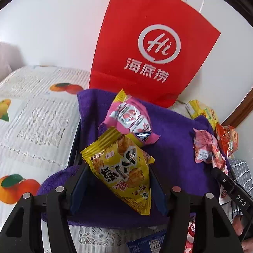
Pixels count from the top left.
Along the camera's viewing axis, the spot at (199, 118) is 303 millimeters out.
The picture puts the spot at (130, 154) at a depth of 95 millimeters.
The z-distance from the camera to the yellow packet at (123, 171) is 95 millimeters.
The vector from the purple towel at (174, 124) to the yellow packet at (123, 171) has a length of 209 millimeters.
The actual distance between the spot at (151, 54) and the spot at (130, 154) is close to 199 millimeters.
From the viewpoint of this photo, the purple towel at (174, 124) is 264 millimeters away.
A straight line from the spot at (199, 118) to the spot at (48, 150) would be 366 millimeters long.
